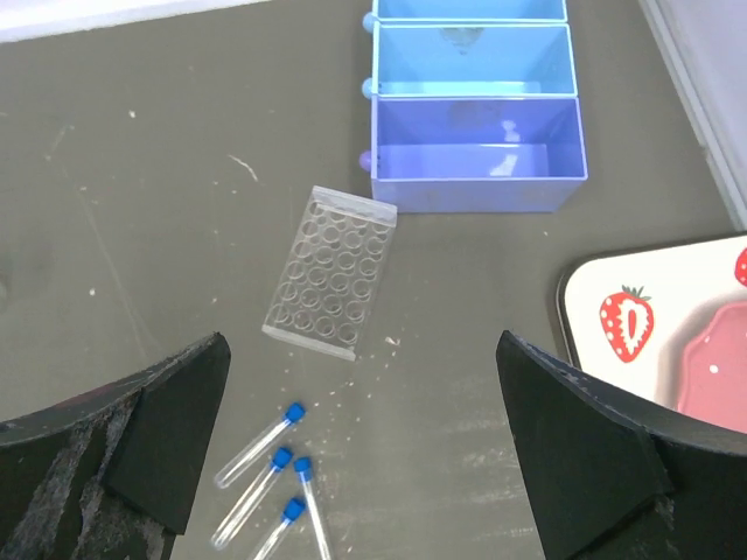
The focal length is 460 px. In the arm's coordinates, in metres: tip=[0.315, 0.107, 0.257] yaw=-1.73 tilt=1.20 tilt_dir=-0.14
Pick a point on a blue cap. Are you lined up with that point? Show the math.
Blue cap: pixel (294, 508)
Where the gripper would land, going straight down: (381, 403)
Gap right in the image: about -0.066 m
Gap up in the image: about -0.079 m
Image right, in the arm's axes = (cos(yaw), sin(yaw)) = (cos(-1.73), sin(-1.73)) = (-0.159, -0.987)
Image up, in the arm's axes = (-sin(yaw), cos(yaw)) = (0.987, -0.159)
Move = gap right * image right + gap up * image up = -0.066 * (-0.159, -0.987) + (-0.079) * (0.987, -0.159) = (-0.067, 0.078) m
New position = tip + move = (0.315, 0.107) + (-0.067, 0.078) = (0.248, 0.185) m
Length of the move = sqrt((-0.067)^2 + 0.078^2) = 0.103 m
Lined up (within 0.02 m)? 0.103 >= 0.02, so no
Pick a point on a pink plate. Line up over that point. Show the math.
Pink plate: pixel (714, 358)
Where the gripper would land, going straight down: (381, 403)
Gap right in the image: about 0.271 m
Gap up in the image: about 0.032 m
Image right, in the arm's axes = (cos(yaw), sin(yaw)) = (cos(-1.73), sin(-1.73)) = (-0.159, -0.987)
Image up, in the arm's axes = (-sin(yaw), cos(yaw)) = (0.987, -0.159)
Move = gap right * image right + gap up * image up = 0.271 * (-0.159, -0.987) + 0.032 * (0.987, -0.159) = (-0.012, -0.273) m
New position = tip + move = (0.315, 0.107) + (-0.012, -0.273) = (0.303, -0.166) m
Length of the move = sqrt((-0.012)^2 + (-0.273)^2) = 0.273 m
Lined up before the move (within 0.02 m)? 0.273 >= 0.02, so no
